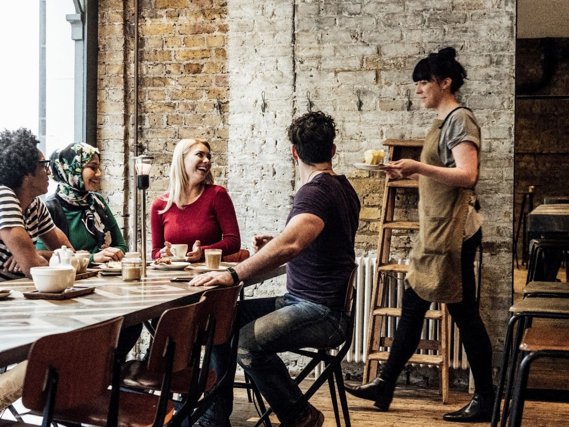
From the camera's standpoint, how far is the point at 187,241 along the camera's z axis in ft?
12.9

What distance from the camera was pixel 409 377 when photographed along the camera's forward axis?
4.69 metres

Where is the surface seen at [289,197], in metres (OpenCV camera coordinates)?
(0.03, -0.10, 4.81)

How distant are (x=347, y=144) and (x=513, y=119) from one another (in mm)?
978

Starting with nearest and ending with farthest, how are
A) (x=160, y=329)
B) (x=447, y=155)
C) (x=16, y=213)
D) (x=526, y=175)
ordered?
(x=160, y=329) < (x=16, y=213) < (x=447, y=155) < (x=526, y=175)

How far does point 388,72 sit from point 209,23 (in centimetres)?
121

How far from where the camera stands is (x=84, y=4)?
16.3 feet

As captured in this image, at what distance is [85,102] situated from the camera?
4976 millimetres

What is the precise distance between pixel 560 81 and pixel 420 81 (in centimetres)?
109

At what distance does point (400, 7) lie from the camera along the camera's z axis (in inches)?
181

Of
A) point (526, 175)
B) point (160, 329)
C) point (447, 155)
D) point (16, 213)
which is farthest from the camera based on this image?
point (526, 175)

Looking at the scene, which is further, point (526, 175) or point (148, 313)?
point (526, 175)

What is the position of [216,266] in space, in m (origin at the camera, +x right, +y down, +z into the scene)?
(-0.30, 0.23, 3.29)

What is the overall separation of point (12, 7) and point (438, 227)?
105 inches

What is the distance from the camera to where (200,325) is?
94.6 inches

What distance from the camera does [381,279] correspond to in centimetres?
454

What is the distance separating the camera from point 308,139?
3.19m

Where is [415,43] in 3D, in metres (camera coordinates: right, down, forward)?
(0.79, -1.03, 4.60)

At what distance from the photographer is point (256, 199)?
4833mm

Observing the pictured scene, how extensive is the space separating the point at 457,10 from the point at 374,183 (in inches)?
44.7

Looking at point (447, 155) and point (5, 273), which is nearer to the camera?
point (5, 273)

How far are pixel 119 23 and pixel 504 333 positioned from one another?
3.15 metres

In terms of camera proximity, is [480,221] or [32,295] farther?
[480,221]
